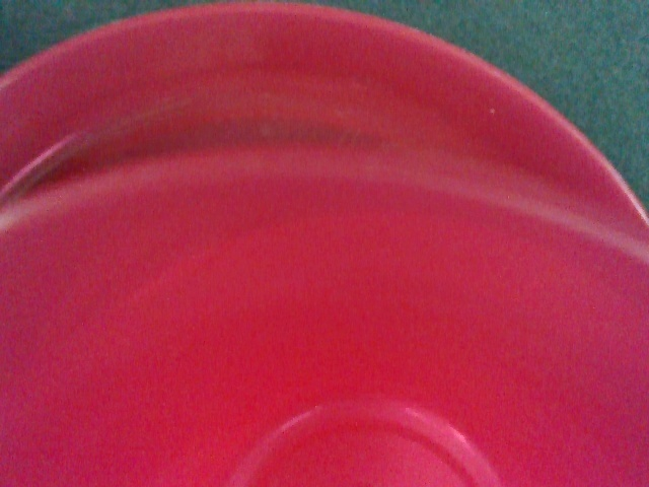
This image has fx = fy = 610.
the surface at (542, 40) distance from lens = 5.7 inches
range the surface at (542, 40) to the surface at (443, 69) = 1.2 inches
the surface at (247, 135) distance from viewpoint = 5.6 inches
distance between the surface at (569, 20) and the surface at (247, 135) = 3.1 inches
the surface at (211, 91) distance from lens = 5.4 inches
